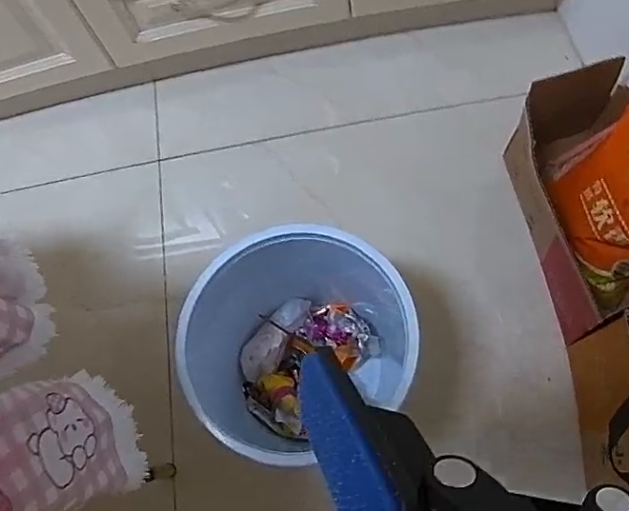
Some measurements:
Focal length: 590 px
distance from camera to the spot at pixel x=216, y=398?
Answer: 65.5 centimetres
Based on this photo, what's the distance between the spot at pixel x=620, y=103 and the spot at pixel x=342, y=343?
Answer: 54.3 centimetres
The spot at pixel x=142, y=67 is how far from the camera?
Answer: 94.6 centimetres
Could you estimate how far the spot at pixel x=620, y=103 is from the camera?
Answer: 78.2 centimetres
